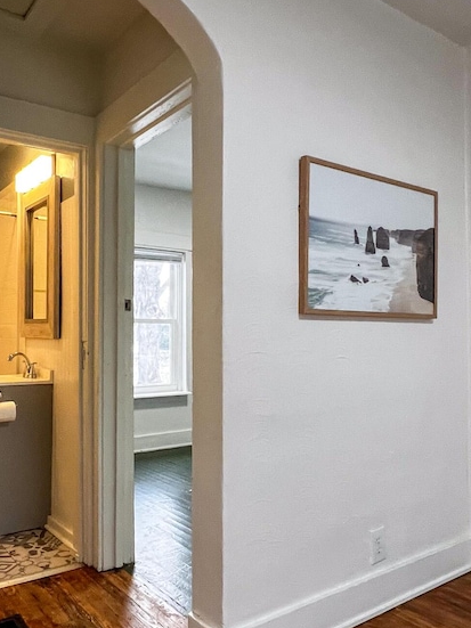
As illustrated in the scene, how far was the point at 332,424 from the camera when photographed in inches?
82.9

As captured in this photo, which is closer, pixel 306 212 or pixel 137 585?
pixel 306 212

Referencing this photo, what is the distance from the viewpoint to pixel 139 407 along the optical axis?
5.46 metres

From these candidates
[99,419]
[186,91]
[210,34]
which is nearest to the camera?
[210,34]

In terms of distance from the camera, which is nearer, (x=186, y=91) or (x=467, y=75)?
(x=186, y=91)

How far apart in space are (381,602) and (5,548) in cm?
184

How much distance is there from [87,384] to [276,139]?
1500 millimetres

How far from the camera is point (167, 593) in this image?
2410 mm

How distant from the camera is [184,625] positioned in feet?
7.02

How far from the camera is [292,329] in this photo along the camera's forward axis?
199 centimetres

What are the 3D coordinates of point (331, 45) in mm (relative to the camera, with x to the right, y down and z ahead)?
(360, -1016, 2155)

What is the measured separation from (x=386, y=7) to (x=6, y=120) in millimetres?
1699

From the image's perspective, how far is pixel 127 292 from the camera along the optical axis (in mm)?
2732

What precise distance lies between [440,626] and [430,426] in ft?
2.51

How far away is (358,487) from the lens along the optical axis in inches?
86.4

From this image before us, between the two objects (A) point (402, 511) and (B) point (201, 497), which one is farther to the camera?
(A) point (402, 511)

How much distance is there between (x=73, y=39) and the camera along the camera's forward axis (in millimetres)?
2604

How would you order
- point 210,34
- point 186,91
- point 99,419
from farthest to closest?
point 99,419, point 186,91, point 210,34

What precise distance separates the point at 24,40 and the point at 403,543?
2.75 m

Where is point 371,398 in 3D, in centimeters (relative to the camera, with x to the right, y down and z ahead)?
(53, 33, 226)

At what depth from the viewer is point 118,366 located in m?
2.71

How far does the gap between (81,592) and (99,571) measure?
0.68 feet

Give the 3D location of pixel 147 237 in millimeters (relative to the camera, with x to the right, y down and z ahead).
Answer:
(-840, -728, 5399)
